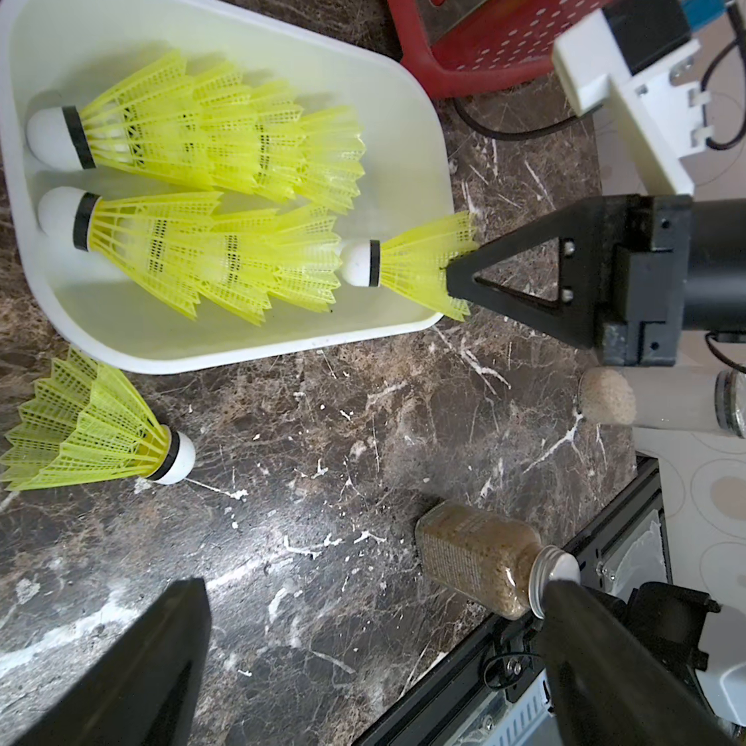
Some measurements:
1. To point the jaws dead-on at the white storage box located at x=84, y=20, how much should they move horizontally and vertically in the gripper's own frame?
left 128 millimeters, up 120 millimeters
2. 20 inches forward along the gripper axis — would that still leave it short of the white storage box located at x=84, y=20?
no
